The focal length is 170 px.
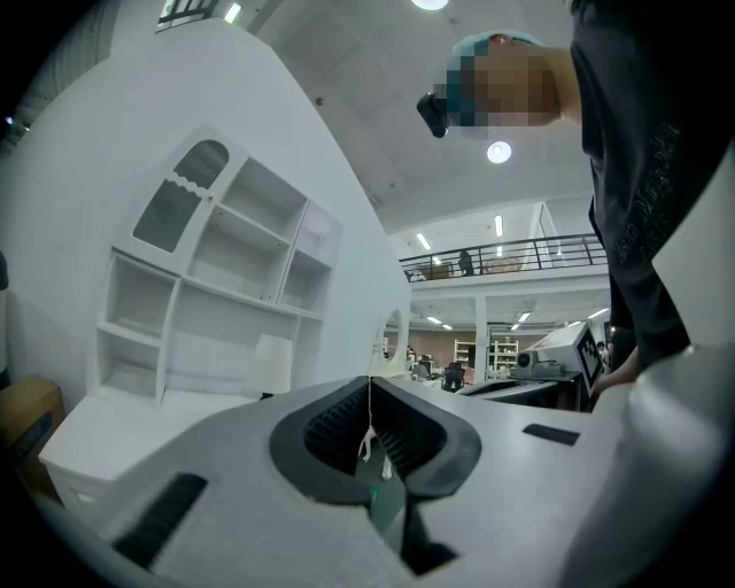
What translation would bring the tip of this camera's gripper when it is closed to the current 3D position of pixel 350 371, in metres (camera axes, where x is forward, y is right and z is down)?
(1.261, -0.149, 0.619)

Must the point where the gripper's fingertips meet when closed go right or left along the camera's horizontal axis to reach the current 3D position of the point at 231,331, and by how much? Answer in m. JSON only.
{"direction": "left", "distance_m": 0.705}

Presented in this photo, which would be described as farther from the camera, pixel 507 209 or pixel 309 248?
pixel 507 209

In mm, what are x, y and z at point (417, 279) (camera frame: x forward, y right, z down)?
(4675, 1371, -324)

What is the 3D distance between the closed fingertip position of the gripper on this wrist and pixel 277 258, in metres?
0.928

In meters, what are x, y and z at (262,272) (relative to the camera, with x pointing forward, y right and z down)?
(0.902, -0.602, -0.107)

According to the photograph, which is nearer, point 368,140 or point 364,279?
point 364,279

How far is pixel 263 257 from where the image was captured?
0.909 meters

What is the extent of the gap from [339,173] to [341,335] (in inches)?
59.30

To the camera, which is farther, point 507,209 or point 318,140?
point 507,209

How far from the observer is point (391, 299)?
2028 mm

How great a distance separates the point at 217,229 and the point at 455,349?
6.971m

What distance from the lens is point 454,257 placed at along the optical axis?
4.295m

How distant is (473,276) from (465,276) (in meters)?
0.374

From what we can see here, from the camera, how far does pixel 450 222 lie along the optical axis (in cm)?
473.5

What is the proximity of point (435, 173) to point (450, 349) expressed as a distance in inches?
230.20

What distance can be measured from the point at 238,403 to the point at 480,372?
12.032ft

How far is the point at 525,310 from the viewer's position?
3844 millimetres

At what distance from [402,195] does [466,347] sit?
5807 mm

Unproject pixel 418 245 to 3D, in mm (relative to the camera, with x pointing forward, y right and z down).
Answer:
(6108, 1863, -1697)

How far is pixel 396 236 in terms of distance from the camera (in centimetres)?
592.7

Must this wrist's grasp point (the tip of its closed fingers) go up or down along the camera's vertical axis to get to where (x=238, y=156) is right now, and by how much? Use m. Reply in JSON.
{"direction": "up", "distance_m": 0.677}

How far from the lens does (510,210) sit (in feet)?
12.376

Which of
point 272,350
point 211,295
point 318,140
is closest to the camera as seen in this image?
point 272,350

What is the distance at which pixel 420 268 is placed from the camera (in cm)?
462.1

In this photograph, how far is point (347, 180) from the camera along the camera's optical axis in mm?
1584

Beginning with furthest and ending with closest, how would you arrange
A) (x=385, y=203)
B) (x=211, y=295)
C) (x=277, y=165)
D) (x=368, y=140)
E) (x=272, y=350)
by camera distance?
1. (x=385, y=203)
2. (x=368, y=140)
3. (x=277, y=165)
4. (x=211, y=295)
5. (x=272, y=350)
